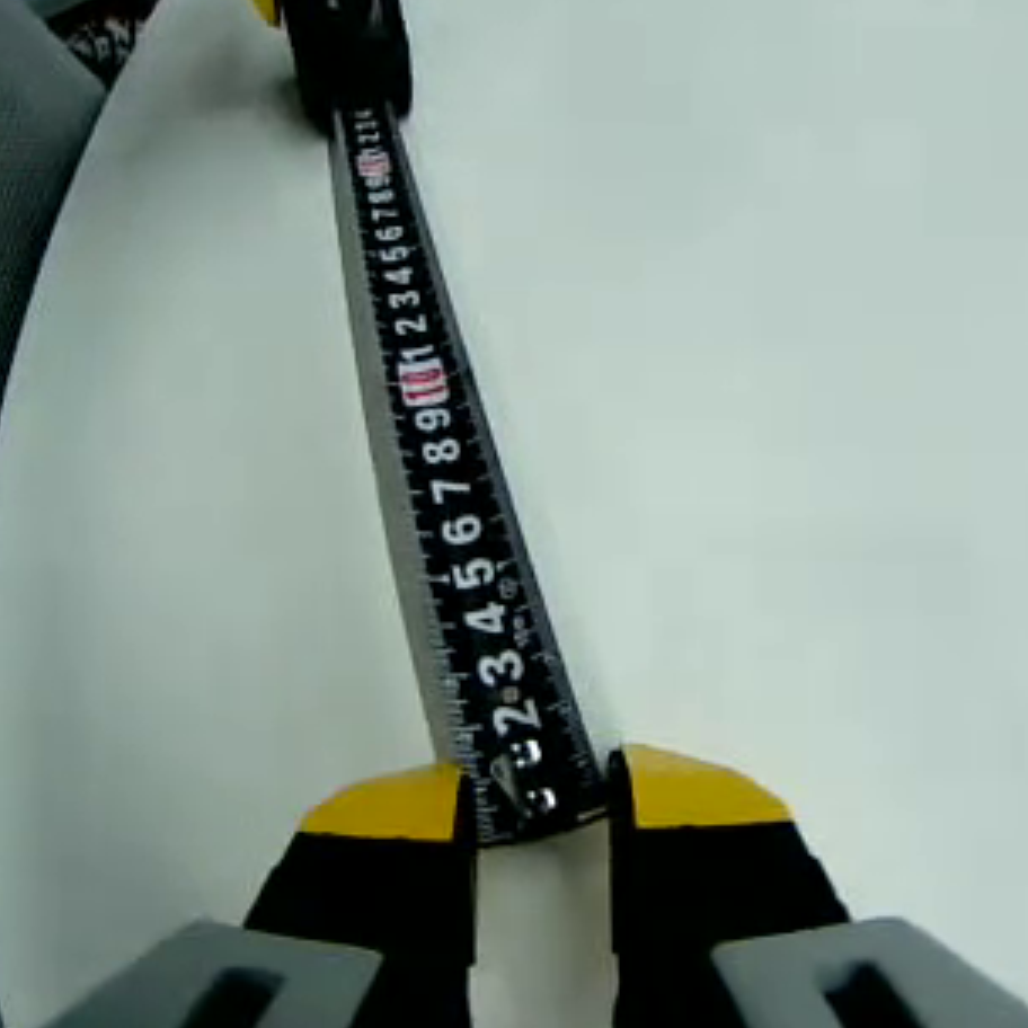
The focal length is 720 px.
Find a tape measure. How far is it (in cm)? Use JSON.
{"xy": [505, 711], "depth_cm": 12.1}
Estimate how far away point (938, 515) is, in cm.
15.7
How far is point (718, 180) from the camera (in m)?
0.233
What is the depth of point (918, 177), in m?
0.238
